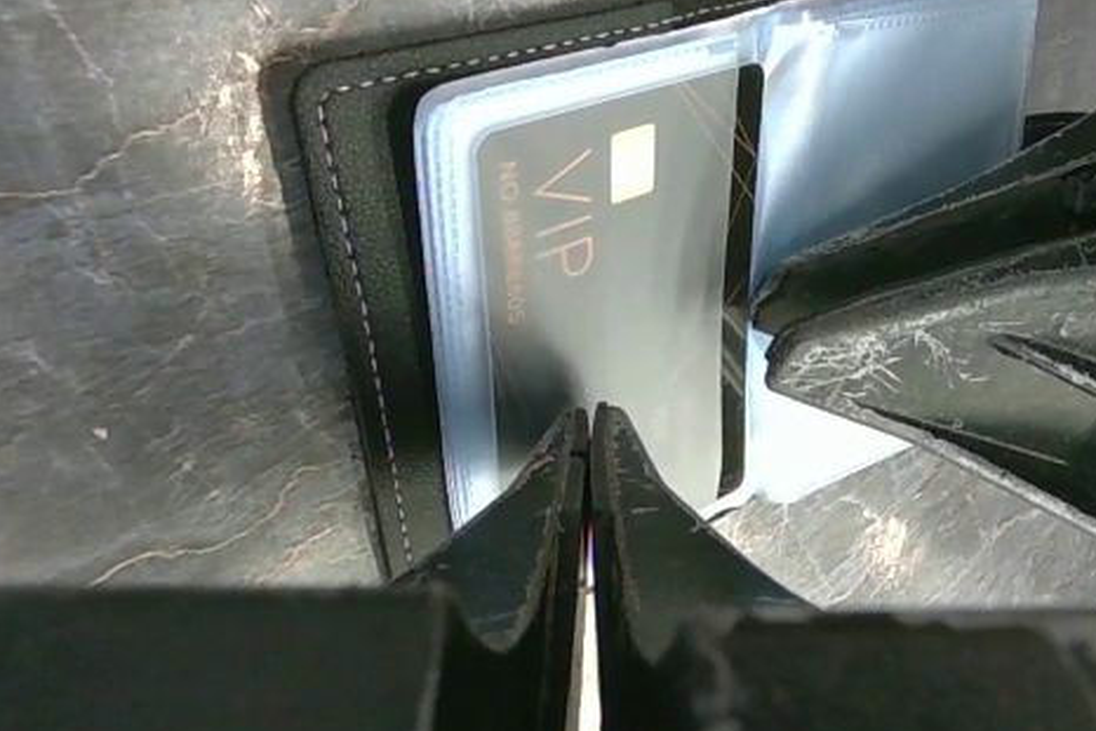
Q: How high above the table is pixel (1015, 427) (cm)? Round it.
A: 5 cm.
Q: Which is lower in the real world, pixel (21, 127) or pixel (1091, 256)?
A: Pixel (21, 127).
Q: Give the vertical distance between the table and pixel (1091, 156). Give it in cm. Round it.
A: 4 cm.
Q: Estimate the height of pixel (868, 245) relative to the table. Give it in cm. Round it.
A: 2 cm.
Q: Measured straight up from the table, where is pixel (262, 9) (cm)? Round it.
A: 0 cm.
